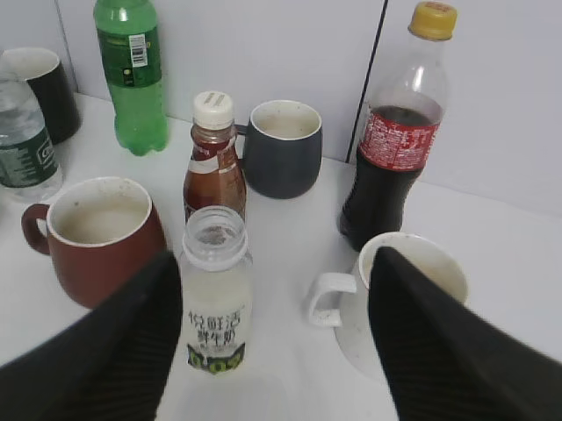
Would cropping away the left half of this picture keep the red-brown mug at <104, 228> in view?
No.
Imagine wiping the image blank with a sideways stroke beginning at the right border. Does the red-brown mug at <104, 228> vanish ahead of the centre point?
No.
